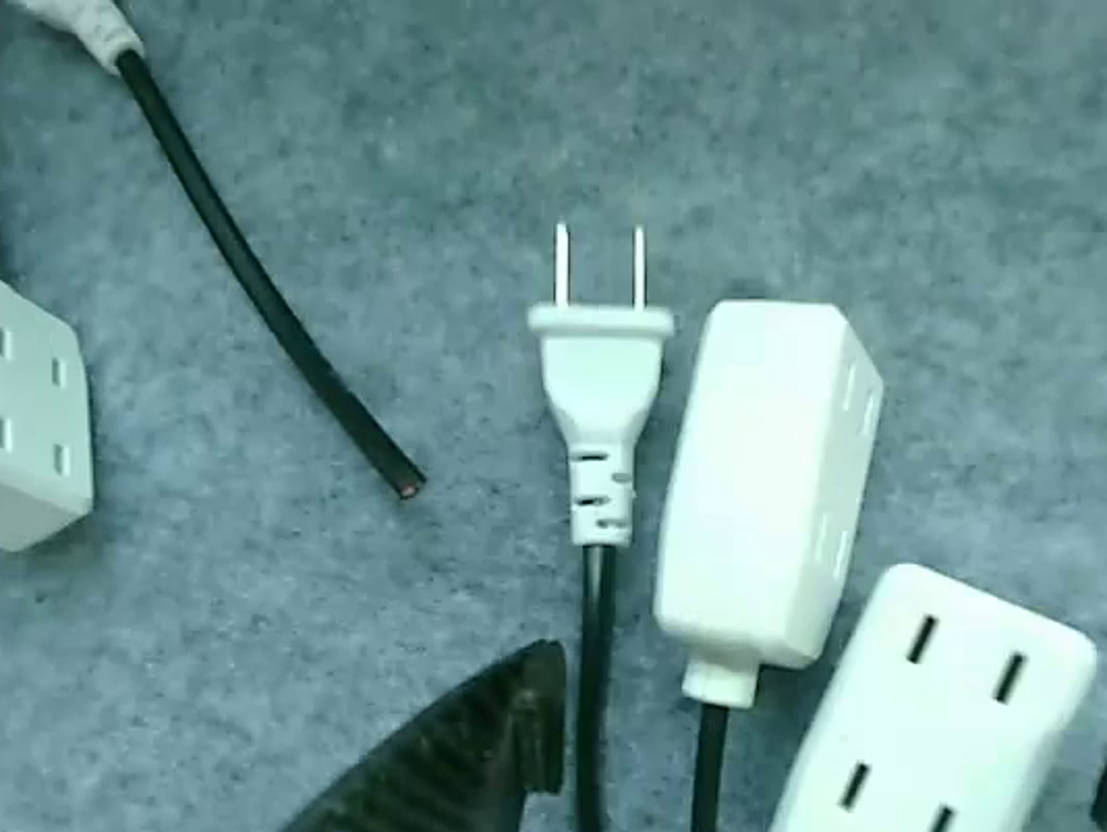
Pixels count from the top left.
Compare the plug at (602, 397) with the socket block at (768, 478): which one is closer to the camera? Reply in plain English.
Pretty sure it's the socket block.

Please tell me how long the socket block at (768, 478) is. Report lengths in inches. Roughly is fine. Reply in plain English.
It's about 2 inches long.

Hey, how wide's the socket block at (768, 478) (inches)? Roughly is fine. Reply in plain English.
Something like 1 inch.

